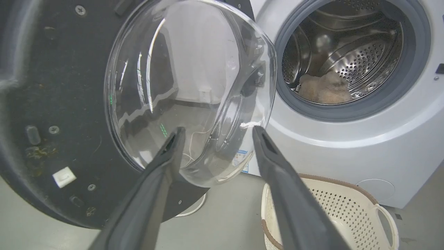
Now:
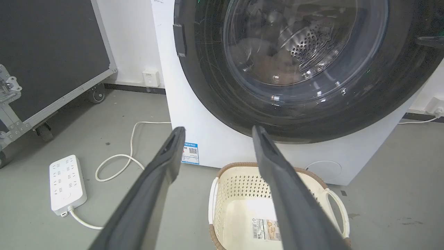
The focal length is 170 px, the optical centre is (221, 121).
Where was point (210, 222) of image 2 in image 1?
[263, 218]
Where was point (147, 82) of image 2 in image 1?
[202, 98]
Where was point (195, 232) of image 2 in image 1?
[244, 231]
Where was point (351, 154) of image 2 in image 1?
[406, 173]
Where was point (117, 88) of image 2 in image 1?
[177, 103]
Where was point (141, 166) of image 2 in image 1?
hidden
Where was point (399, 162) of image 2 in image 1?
out of view
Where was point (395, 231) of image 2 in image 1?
out of view
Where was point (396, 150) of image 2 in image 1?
out of view
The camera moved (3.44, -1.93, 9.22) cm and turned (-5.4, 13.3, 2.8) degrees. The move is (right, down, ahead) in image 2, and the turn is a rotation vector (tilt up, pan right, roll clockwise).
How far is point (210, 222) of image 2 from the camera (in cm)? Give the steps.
In image 1: (263, 218)
Lens distortion: small
With the camera's turn undone = (263, 218) rotated by (5.4, -13.3, -2.8) degrees = (226, 194)
Shift in y = 194 - 222 = -28 px
Pixels from centre = 194 - 121 = 73 px
Depth = (focal length * move down - pixels from centre * move ahead) / shift = (170 * (-1.93) - 73 * 9.22) / (-28) = (-328.1 - 673.06) / (-28) = -1001.16 / (-28) = 35.8 cm
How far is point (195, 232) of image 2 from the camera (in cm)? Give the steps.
In image 1: (244, 231)
Lens distortion: small
With the camera's turn undone = (244, 231) rotated by (5.4, -13.3, -2.8) degrees = (209, 209)
Shift in y = 209 - 232 = -23 px
Pixels from centre = 209 - 121 = 88 px
Depth = (focal length * move down - pixels from centre * move ahead) / shift = (170 * (-1.93) - 88 * 9.22) / (-23) = (-328.1 - 811.36) / (-23) = -1139.46 / (-23) = 49.5 cm
